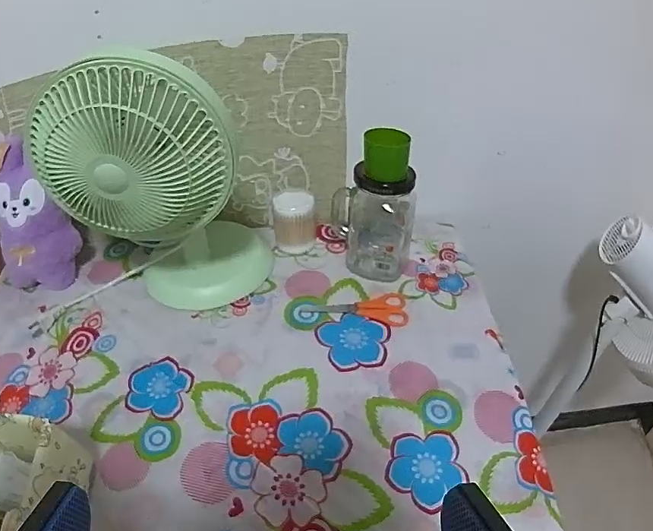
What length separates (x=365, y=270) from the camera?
594mm

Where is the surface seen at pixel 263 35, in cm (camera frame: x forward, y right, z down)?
(53.5, -6.8, -29.3)

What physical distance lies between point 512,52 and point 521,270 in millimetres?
400

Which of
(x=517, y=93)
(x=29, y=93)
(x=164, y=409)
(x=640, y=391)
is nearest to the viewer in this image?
(x=164, y=409)

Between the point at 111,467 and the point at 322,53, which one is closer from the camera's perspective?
the point at 111,467

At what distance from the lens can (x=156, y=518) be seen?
0.349 meters

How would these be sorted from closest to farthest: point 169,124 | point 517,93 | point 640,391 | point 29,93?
point 169,124 < point 29,93 < point 517,93 < point 640,391

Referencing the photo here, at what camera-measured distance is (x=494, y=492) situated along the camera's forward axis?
378 mm

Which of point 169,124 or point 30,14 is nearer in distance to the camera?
point 169,124

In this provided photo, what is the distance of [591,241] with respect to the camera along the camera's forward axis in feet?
2.553

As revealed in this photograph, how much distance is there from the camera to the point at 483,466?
0.400 metres

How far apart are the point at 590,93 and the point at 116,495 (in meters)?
0.809

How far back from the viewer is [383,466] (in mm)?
401

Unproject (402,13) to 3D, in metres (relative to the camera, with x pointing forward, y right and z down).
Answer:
(0.531, 0.103, -0.325)

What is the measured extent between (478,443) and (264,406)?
8.65 inches

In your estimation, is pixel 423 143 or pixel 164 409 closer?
pixel 164 409

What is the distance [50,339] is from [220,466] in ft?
0.990

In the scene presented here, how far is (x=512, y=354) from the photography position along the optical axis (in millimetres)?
946

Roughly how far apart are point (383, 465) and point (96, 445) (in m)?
0.287

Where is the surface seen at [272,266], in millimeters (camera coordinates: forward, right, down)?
(625, -71, 1)

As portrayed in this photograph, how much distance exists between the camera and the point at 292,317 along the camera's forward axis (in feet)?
1.807

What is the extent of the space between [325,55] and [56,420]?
54.1 cm

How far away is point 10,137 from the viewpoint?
54.5 centimetres
